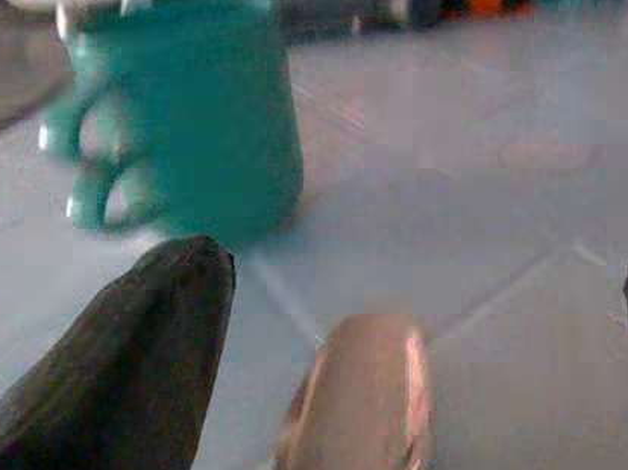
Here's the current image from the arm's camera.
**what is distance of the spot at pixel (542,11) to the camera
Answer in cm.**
Around 51.5 cm.

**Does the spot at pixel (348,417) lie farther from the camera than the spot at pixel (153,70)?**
Nope.

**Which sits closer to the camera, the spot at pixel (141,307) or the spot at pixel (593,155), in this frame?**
The spot at pixel (141,307).

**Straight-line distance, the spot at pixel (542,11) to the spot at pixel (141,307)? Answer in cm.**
Around 52.9 cm.

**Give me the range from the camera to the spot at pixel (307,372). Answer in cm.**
Around 18.6 cm.

